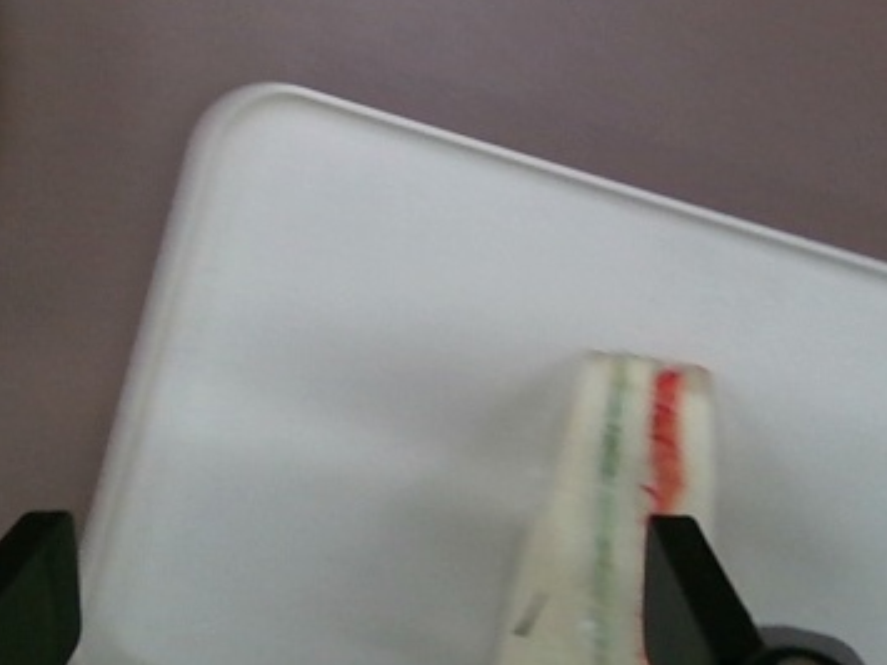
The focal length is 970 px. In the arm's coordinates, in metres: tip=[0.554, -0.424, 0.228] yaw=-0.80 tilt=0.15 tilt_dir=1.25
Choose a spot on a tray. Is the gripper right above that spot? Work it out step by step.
Tray: pixel (388, 331)
Where the gripper would land: (445, 331)
Error right in the image ~ -0.023 m
Error up in the image ~ 0.000 m
Image right, in the arm's axes = (cos(yaw), sin(yaw)) = (cos(-0.80), sin(-0.80)) = (0.697, -0.717)
Image up, in the arm's axes = (-sin(yaw), cos(yaw)) = (0.717, 0.697)
Move = error right * image right + error up * image up = -0.023 * (0.697, -0.717) + 0.000 * (0.717, 0.697) = (-0.016, 0.016) m
Goal = tip + move = (0.554, -0.424) + (-0.016, 0.016) = (0.538, -0.408) m
Length of the move = sqrt((-0.016)**2 + 0.016**2) = 0.023 m
Lined up (within 0.02 m)? 0.023 >= 0.02, so no
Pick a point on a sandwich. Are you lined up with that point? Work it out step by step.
Sandwich: pixel (598, 556)
Where the gripper would land: (445, 331)
Error right in the image ~ 0.054 m
Error up in the image ~ -0.068 m
Image right, in the arm's axes = (cos(yaw), sin(yaw)) = (cos(-0.80), sin(-0.80)) = (0.697, -0.717)
Image up, in the arm's axes = (-sin(yaw), cos(yaw)) = (0.717, 0.697)
Move = error right * image right + error up * image up = 0.054 * (0.697, -0.717) + (-0.068) * (0.717, 0.697) = (-0.011, -0.086) m
Goal = tip + move = (0.554, -0.424) + (-0.011, -0.086) = (0.543, -0.510) m
Length of the move = sqrt((-0.011)**2 + (-0.086)**2) = 0.087 m
Lined up (within 0.02 m)? 0.087 >= 0.02, so no
